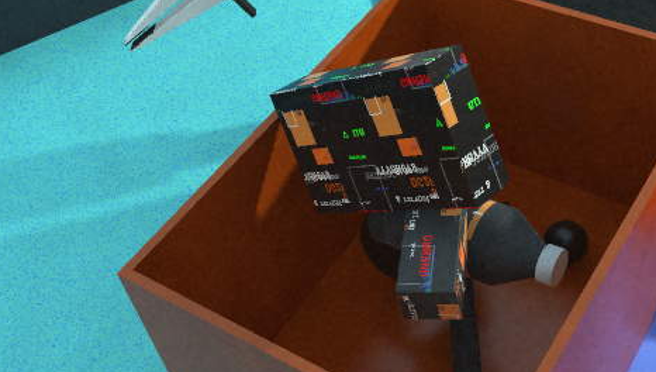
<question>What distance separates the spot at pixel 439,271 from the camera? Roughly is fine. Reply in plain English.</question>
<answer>Looking through the camera, the spot at pixel 439,271 is about 685 millimetres away.</answer>
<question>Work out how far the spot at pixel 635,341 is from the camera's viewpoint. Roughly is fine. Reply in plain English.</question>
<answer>In this image, the depth of the spot at pixel 635,341 is roughly 804 millimetres.</answer>
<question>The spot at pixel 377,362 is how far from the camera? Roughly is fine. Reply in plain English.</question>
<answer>The z-distance from the camera to the spot at pixel 377,362 is 865 millimetres.</answer>
